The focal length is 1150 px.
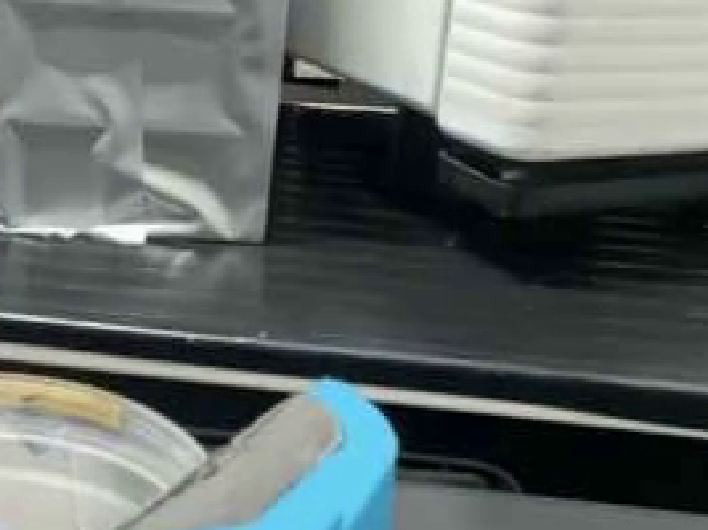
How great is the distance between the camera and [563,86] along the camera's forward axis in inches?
12.33

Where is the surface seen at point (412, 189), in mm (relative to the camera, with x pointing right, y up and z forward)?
(21, 27, 414)

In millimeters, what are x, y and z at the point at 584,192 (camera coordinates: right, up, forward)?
(66, 21, 337)

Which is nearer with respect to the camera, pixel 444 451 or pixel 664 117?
pixel 444 451

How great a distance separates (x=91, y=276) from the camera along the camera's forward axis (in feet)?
1.077

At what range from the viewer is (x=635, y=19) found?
31.4cm

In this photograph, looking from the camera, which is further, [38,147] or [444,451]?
[38,147]

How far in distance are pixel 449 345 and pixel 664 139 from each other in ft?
0.299

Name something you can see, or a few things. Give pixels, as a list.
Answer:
- lidded petri dish (1, 483)

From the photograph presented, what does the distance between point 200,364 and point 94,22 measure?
0.352 feet

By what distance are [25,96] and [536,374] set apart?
16.9cm

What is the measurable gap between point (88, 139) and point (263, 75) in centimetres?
5.6

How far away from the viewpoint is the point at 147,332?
0.300m

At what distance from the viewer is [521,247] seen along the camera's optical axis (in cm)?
36.8

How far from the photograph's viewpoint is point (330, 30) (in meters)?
0.395

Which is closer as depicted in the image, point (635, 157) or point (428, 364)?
point (428, 364)

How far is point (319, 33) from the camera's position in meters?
0.403

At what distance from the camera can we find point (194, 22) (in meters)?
0.331
